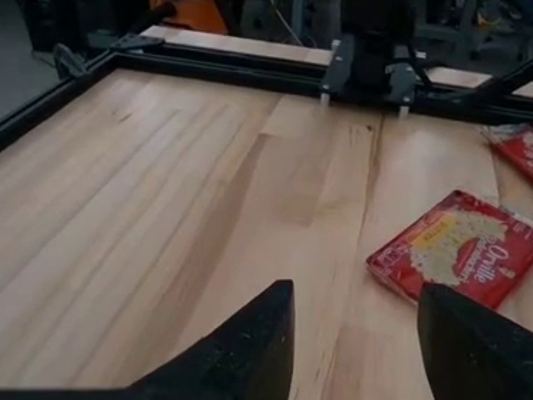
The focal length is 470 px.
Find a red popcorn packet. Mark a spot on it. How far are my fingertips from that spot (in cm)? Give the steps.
Where the fingertips would meet: at (362, 305), depth ≈ 11.0 cm
Red popcorn packet: at (470, 248), depth ≈ 41.9 cm
Forward = object depth - fingertip depth = 41.9 - 11.0 = 30.9 cm
Right of the fingertips ≈ 12.6 cm
Down from the fingertips ≈ 0.3 cm
Straight-line distance = √(forward² + right² + down²) = √(30.9² + 12.6² + 0.3²) = 33.4 cm
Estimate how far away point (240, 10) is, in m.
3.206
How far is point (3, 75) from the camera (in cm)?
283.9
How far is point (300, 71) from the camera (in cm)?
70.3
